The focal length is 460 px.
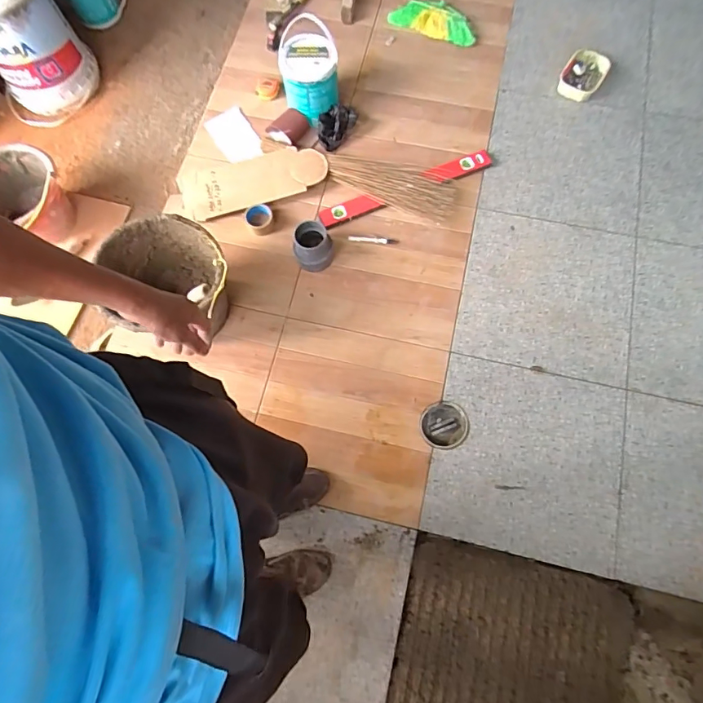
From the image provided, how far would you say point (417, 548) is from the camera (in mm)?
1165

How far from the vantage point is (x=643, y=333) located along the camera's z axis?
1.340 metres

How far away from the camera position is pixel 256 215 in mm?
1427

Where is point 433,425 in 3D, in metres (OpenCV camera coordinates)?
(0.228, 0.205, 1.275)

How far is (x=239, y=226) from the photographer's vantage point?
1434 mm

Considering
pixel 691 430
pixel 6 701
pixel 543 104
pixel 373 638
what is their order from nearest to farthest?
1. pixel 6 701
2. pixel 373 638
3. pixel 691 430
4. pixel 543 104

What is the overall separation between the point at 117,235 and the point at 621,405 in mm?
1409

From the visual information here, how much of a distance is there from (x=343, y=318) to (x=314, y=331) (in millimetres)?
94

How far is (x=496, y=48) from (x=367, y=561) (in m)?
1.846

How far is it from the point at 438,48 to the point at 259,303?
117.1cm

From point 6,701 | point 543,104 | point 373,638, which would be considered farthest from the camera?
point 543,104

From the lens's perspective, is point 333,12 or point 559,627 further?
point 333,12

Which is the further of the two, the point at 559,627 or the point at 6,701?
the point at 559,627

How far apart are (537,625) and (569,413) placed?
0.535 meters

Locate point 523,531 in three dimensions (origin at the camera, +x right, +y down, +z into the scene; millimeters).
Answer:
(437, 456, 1162)

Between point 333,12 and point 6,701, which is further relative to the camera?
point 333,12

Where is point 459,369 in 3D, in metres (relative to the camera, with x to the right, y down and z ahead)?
(0.306, 0.052, 1.296)

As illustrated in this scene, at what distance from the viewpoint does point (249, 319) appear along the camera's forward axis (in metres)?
1.349

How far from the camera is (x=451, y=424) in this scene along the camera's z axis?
4.165 ft

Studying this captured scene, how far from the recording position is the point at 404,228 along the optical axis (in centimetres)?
144.4

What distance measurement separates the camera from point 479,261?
4.609 ft

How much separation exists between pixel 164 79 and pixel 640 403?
187.2 centimetres

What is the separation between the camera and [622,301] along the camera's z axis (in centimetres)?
136.9
